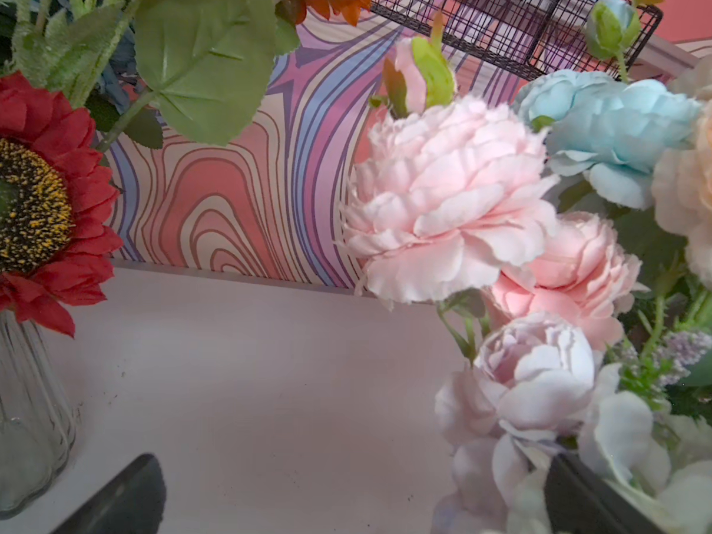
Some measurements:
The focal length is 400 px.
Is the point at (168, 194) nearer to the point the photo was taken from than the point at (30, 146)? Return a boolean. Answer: False
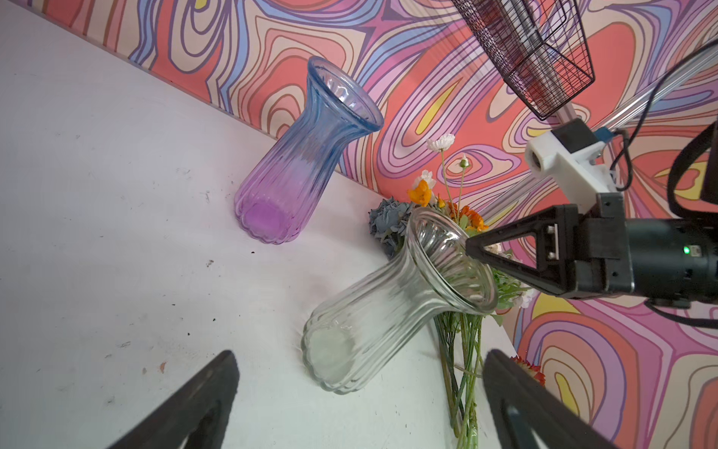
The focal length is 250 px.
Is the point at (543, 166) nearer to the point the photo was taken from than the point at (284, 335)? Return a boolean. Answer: True
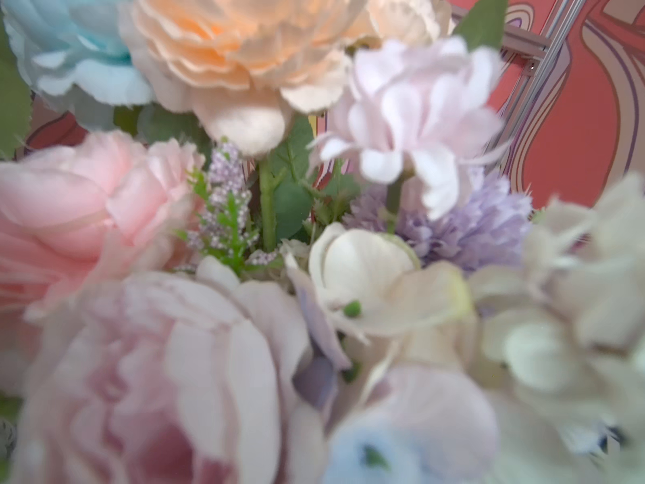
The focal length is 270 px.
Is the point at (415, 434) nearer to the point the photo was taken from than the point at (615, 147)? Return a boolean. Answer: True
